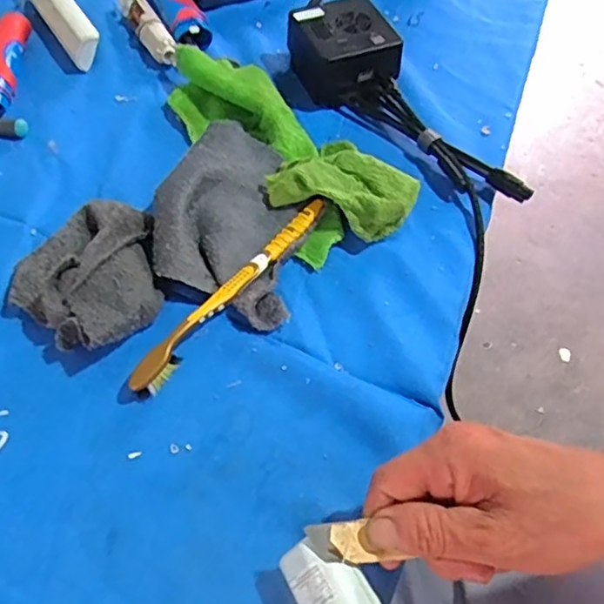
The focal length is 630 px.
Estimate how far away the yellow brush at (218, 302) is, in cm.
41.6
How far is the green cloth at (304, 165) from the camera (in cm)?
48.2
